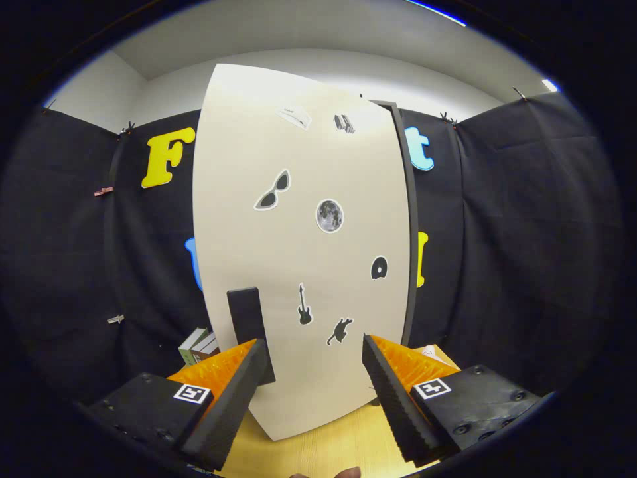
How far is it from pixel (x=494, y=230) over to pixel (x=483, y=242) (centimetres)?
9.7
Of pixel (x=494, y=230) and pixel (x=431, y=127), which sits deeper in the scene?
pixel (x=431, y=127)
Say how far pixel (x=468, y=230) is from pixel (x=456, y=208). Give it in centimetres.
14.0
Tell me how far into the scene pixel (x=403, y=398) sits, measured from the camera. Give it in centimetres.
6.2
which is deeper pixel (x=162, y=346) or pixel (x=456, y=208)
pixel (x=456, y=208)
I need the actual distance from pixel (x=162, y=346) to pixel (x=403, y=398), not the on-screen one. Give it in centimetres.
107.5
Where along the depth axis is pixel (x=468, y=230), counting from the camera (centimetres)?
91.3
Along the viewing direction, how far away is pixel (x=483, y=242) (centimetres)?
81.2
